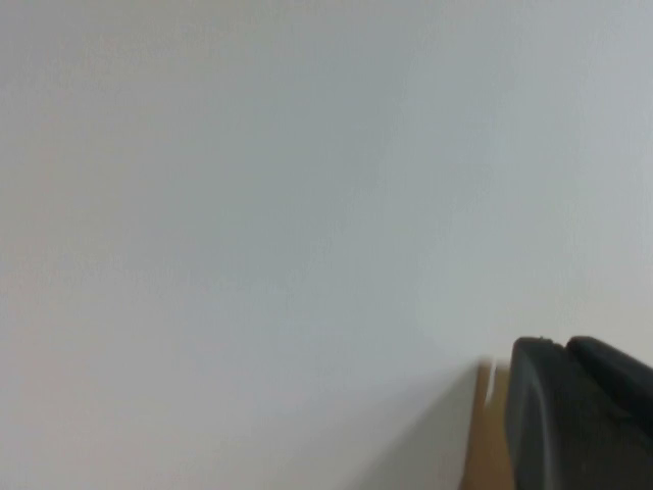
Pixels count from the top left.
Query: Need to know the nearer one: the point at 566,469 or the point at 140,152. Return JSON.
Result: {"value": "point at 566,469"}
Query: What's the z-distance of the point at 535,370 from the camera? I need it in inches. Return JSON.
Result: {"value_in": 3.9}
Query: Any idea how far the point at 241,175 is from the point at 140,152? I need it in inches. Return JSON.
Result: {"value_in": 2.1}
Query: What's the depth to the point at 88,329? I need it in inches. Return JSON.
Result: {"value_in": 12.9}
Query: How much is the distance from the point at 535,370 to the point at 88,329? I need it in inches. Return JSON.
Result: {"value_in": 10.9}
